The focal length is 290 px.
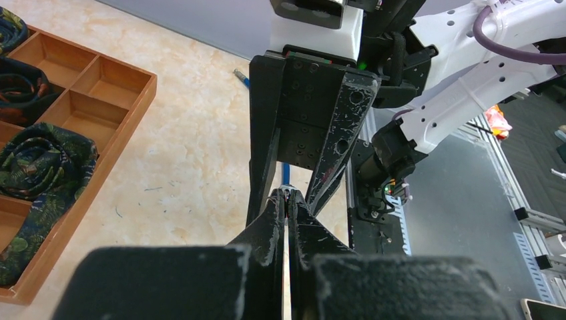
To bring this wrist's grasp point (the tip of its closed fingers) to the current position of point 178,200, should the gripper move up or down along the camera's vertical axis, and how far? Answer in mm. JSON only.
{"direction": "down", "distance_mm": 40}

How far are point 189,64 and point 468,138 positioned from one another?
81.9cm

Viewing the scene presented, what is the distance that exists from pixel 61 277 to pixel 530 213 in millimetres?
986

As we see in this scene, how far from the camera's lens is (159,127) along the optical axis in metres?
0.480

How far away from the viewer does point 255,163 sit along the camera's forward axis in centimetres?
19.5

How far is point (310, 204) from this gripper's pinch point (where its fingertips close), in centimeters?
4.7

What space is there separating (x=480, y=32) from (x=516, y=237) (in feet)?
2.114

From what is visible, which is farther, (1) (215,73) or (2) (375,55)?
(1) (215,73)

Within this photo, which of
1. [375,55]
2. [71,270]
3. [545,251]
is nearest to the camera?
[375,55]

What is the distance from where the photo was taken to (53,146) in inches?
13.17

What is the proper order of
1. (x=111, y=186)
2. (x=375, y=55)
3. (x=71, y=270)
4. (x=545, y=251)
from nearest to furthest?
1. (x=375, y=55)
2. (x=71, y=270)
3. (x=111, y=186)
4. (x=545, y=251)

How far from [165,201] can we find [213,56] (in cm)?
35.7

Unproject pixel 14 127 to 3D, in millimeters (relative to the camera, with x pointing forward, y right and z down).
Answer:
(341, -327, -39)

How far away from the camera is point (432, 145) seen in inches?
18.19

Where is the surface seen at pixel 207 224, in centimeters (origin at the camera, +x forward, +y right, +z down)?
(42.3, -11.8, 9.4)

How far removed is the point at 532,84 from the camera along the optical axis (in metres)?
0.369

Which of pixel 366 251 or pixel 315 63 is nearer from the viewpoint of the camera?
pixel 315 63

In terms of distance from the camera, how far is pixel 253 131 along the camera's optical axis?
0.192 metres

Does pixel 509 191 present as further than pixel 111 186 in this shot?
Yes

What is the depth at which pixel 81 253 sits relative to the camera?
1.126 ft

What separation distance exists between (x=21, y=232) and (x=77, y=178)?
75 millimetres

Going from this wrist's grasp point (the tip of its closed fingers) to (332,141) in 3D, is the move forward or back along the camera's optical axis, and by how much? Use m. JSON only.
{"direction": "forward", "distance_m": 0.038}

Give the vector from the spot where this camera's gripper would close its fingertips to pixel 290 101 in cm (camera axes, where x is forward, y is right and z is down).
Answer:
(4.4, 0.2, -5.9)

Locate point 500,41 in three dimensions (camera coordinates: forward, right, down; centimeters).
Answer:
(29.3, 22.0, -12.3)

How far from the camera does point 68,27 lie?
0.517 metres

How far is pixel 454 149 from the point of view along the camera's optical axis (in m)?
0.809

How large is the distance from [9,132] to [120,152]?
0.394ft
